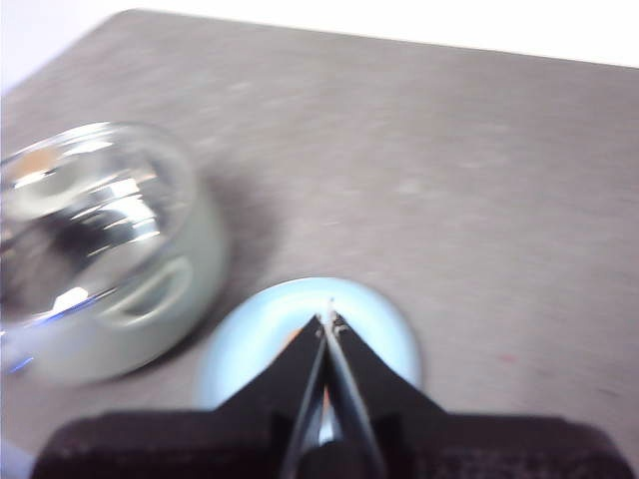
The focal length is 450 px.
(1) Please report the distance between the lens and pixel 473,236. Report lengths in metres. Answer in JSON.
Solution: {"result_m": 0.516}
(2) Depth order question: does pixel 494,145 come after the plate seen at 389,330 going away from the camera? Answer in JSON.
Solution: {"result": true}
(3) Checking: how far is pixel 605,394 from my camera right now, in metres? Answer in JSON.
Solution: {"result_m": 0.399}
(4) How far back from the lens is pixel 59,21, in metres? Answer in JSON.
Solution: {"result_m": 0.894}
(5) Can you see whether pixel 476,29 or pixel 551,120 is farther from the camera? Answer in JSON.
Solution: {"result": "pixel 476,29"}
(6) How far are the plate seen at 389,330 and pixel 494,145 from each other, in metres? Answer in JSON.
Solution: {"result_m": 0.311}
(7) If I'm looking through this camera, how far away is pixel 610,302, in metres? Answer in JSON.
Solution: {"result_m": 0.450}
